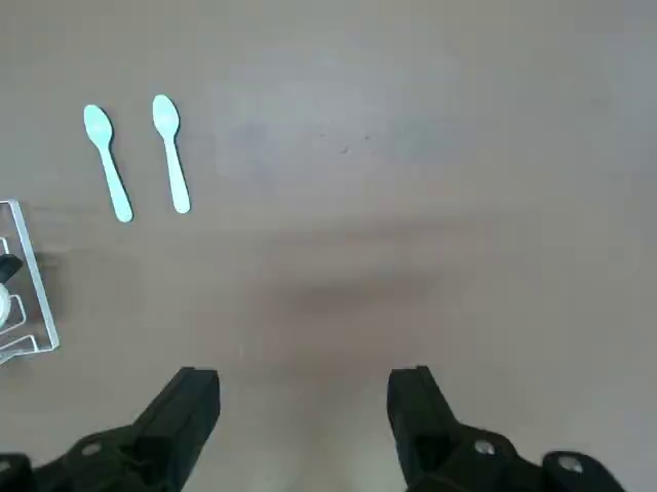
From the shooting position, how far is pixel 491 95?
0.527m

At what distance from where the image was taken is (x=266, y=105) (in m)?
0.528

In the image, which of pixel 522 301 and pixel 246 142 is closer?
pixel 246 142

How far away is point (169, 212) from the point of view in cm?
56.0

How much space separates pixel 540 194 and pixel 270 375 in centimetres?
48.2

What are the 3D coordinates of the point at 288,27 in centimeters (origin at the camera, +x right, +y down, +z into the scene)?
(-5.5, -28.7, 50.6)

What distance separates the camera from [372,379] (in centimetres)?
62.3

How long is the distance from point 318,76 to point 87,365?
0.555 m

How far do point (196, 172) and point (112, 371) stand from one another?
0.343 metres

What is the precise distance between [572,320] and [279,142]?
51.1 cm

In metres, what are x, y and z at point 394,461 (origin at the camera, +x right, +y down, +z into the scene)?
(0.105, 0.354, 0.659)

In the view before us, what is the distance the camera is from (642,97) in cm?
52.9

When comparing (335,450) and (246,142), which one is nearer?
(246,142)

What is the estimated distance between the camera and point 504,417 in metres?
0.642

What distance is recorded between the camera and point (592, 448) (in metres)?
0.658

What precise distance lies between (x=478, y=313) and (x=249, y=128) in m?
0.427

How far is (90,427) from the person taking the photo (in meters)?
0.641

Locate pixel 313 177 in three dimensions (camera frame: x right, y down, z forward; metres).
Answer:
(-0.025, -0.100, 0.550)

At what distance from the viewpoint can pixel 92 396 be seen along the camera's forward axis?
62.6 centimetres

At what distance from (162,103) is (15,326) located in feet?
1.335
